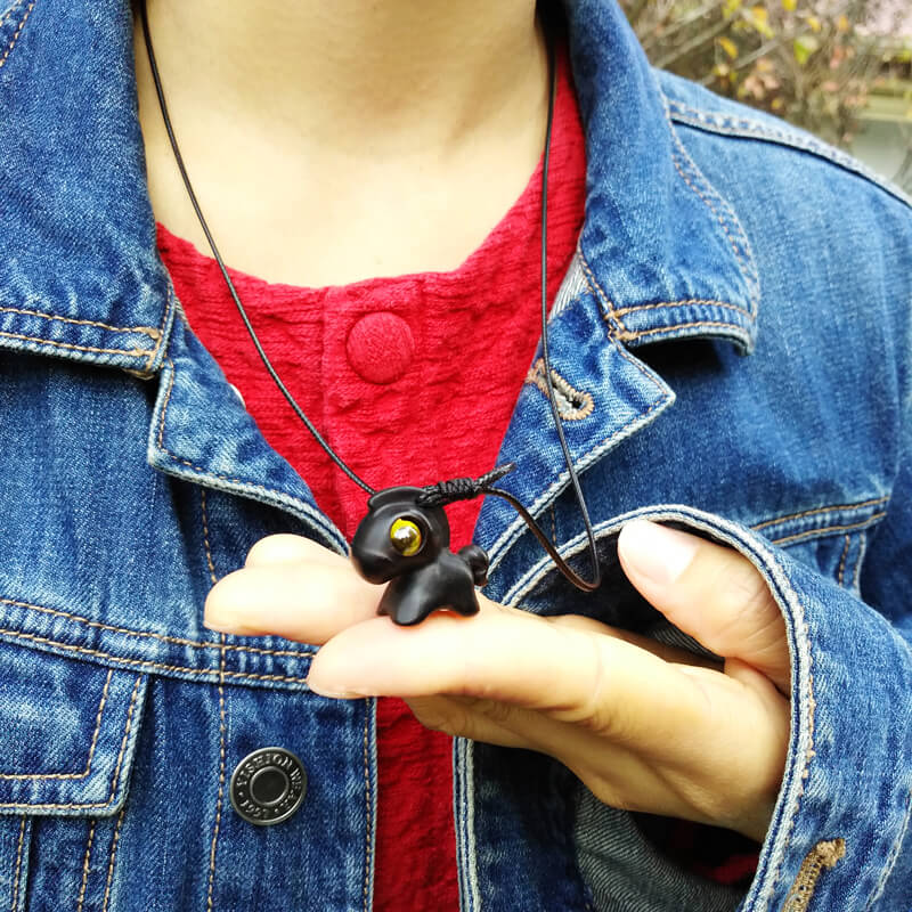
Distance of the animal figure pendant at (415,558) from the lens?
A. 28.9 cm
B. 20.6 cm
A. 28.9 cm
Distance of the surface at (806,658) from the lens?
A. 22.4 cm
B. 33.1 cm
B. 33.1 cm
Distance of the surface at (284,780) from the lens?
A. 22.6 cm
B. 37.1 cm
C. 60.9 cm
B. 37.1 cm
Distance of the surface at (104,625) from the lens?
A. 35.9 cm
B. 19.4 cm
A. 35.9 cm
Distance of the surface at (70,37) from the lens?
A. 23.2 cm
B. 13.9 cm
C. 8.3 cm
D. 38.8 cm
D. 38.8 cm
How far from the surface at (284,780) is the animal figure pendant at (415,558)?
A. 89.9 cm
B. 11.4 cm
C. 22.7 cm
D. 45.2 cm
B. 11.4 cm
